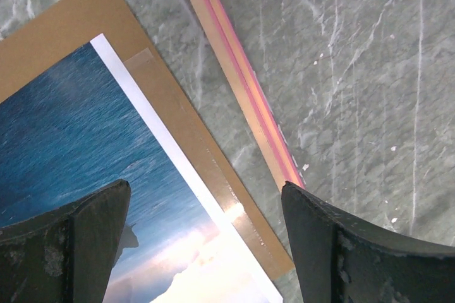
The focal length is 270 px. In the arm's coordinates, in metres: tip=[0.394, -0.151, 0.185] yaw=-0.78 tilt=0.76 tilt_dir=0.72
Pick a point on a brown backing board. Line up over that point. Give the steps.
Brown backing board: pixel (77, 19)
Going straight down, the gripper lands at: (201, 149)
Gap right in the picture ≈ -0.131 m
Gap up in the picture ≈ 0.139 m
Picture right, in the arm's axes = (cos(yaw), sin(yaw)) = (cos(-0.78), sin(-0.78)) = (0.711, -0.703)
Picture up, in the arm's axes = (-sin(yaw), cos(yaw)) = (0.703, 0.711)
Move = gap right * picture right + gap up * picture up = -0.131 * (0.711, -0.703) + 0.139 * (0.703, 0.711) = (0.005, 0.191) m
Goal = tip + move = (0.394, -0.151) + (0.005, 0.191) = (0.399, 0.040) m
Length of the move = sqrt(0.005^2 + 0.191^2) = 0.191 m
Lined up already (within 0.02 m)? 0.191 >= 0.02, so no
